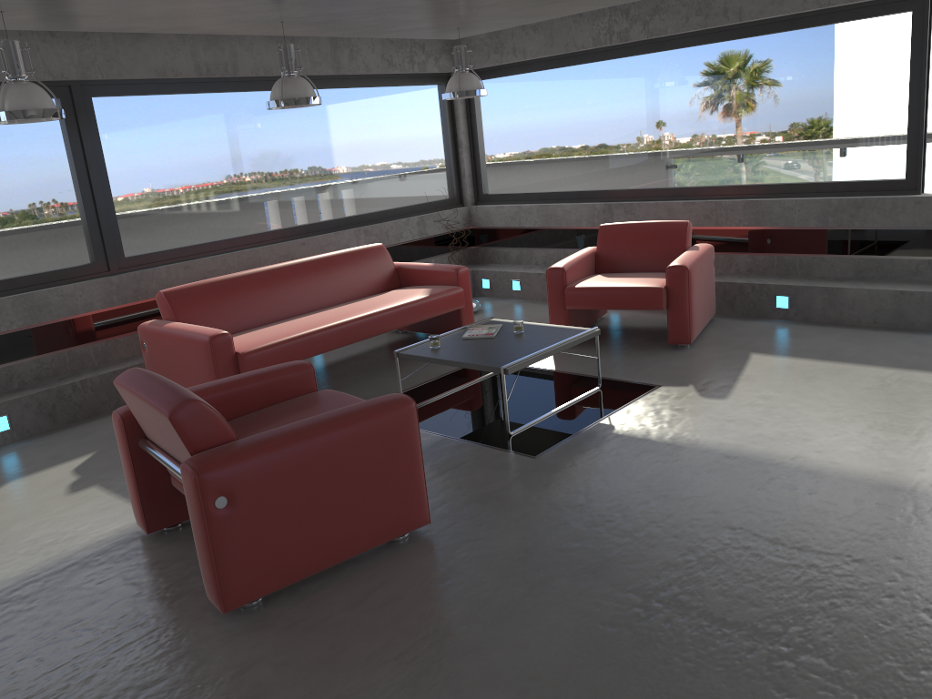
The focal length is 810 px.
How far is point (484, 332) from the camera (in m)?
5.67
